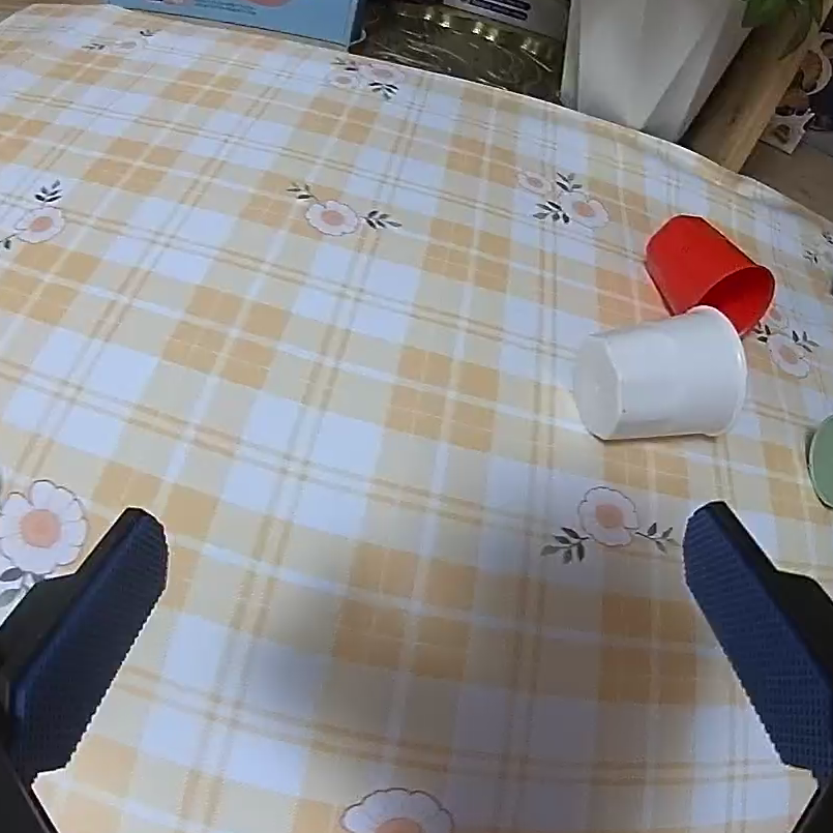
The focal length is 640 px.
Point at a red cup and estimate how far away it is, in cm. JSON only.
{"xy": [696, 267], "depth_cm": 32.5}
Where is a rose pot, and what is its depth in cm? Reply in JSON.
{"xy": [645, 56], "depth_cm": 43.9}
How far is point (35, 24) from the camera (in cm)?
43.0
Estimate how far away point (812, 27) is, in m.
0.357
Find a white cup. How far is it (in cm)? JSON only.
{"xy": [662, 379], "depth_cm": 25.8}
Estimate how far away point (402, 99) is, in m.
0.449
